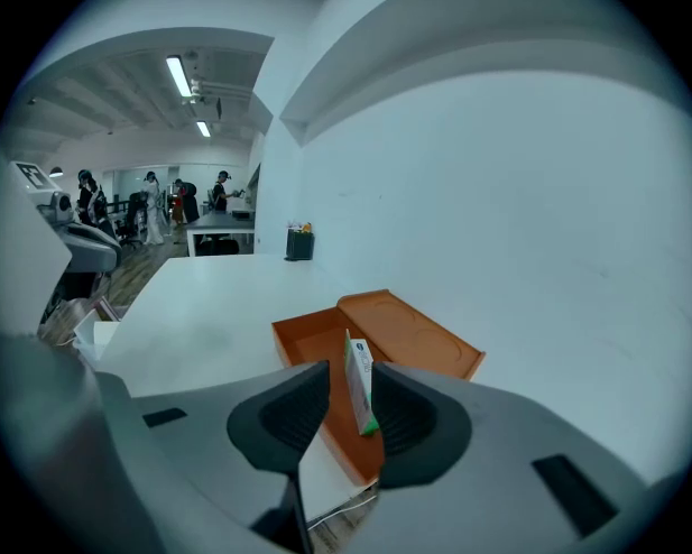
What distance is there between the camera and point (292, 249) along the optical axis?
0.746 meters

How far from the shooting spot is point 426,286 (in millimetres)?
342

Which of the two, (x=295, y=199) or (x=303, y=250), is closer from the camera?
(x=303, y=250)

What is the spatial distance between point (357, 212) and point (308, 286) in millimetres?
291

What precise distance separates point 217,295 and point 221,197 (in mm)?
4347

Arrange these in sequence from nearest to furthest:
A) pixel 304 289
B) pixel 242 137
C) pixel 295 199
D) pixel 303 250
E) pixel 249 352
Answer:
pixel 249 352
pixel 304 289
pixel 303 250
pixel 295 199
pixel 242 137

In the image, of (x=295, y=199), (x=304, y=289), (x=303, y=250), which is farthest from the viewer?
(x=295, y=199)

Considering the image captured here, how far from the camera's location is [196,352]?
0.785 feet

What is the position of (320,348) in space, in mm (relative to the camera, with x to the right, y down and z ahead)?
(-48, 133, 300)

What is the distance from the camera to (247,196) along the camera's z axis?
4.446m

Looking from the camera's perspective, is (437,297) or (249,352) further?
(437,297)

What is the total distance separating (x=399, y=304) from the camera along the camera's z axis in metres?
0.376

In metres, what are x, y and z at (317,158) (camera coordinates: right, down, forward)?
(-0.139, -0.584, 0.732)

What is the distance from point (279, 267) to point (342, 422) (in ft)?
1.998

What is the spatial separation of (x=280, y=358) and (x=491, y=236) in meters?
0.416

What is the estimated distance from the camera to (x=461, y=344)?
0.857 ft

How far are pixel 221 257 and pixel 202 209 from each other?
20.420 ft

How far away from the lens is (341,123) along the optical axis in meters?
0.550

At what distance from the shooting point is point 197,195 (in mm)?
4294

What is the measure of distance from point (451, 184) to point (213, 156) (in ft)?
22.968

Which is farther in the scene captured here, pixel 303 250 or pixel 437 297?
pixel 303 250

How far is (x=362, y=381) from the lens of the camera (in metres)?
0.170

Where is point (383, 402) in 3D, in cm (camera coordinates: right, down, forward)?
(2.2, 7.5, 8.7)
